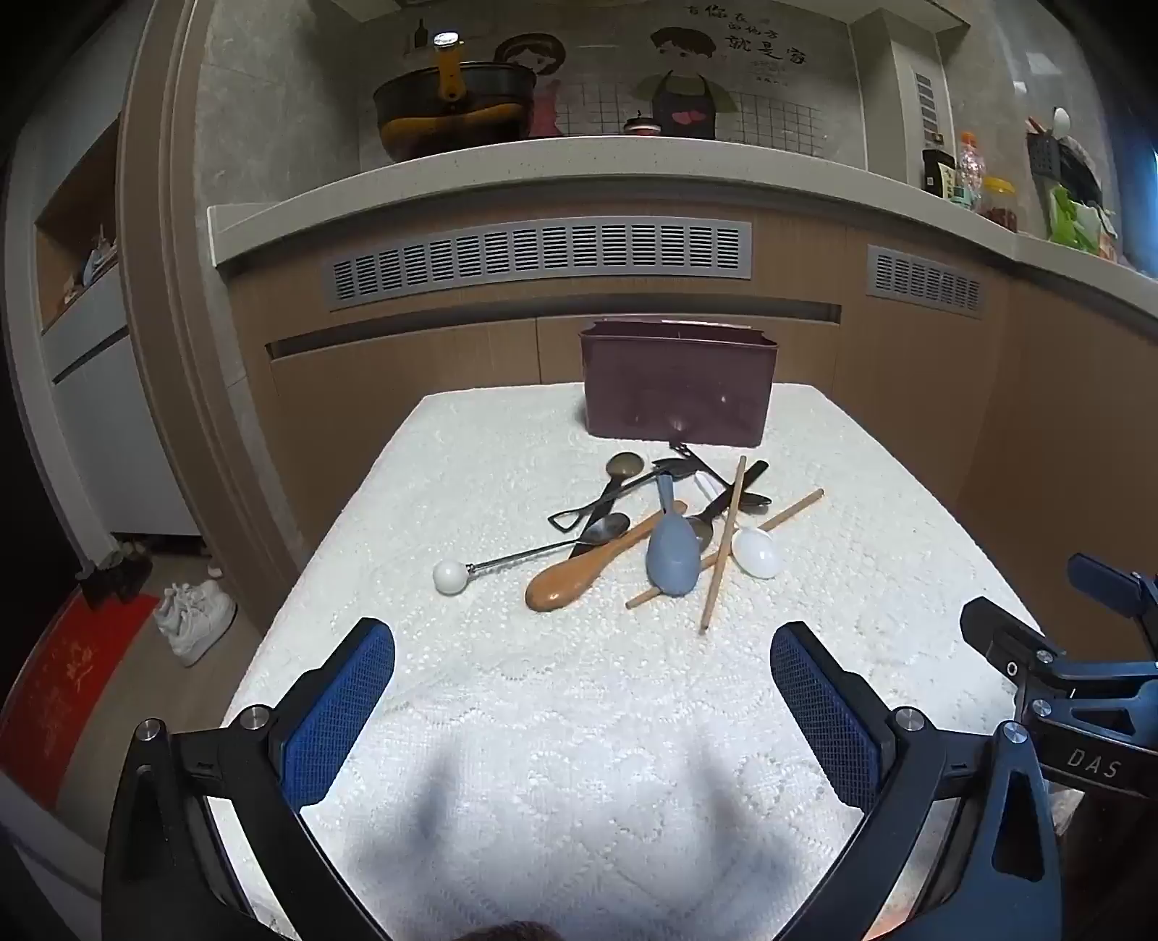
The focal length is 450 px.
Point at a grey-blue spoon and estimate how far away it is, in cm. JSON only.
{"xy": [672, 554], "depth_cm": 26.9}
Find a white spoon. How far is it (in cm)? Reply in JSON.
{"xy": [757, 551], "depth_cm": 28.0}
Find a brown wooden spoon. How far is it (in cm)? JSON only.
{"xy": [571, 583], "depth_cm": 26.2}
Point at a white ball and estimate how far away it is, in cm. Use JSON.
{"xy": [453, 577], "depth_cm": 26.5}
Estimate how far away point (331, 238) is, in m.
0.480
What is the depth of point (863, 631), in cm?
21.8
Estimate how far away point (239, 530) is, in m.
0.585
